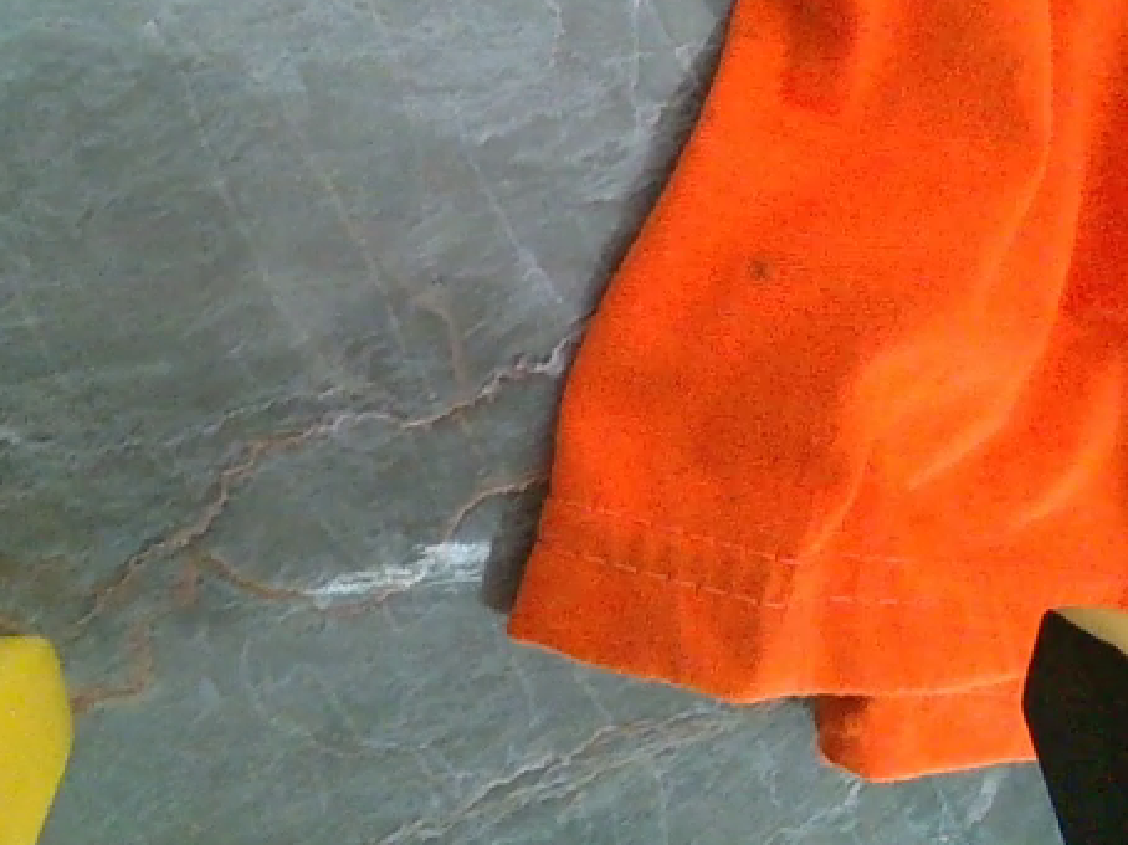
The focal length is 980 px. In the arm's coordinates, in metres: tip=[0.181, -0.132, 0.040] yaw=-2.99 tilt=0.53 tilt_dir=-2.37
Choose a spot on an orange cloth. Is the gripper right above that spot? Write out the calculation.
Orange cloth: pixel (957, 346)
Spot straight below the gripper: (434, 542)
Offset right in the image: about 0.065 m
Offset up in the image: about 0.021 m
Image right, in the arm's axes = (cos(yaw), sin(yaw)) = (cos(-2.99), sin(-2.99)) = (-0.989, -0.151)
Image up, in the arm's axes = (-sin(yaw), cos(yaw)) = (0.151, -0.989)
Move = offset right * image right + offset up * image up = 0.065 * (-0.989, -0.151) + 0.021 * (0.151, -0.989) = (-0.061, -0.031) m
Target = tip + move = (0.181, -0.132) + (-0.061, -0.031) = (0.120, -0.163) m
Distance to move = sqrt((-0.061)^2 + (-0.031)^2) = 0.068 m
Lined up (within 0.02 m)? 0.068 >= 0.02, so no
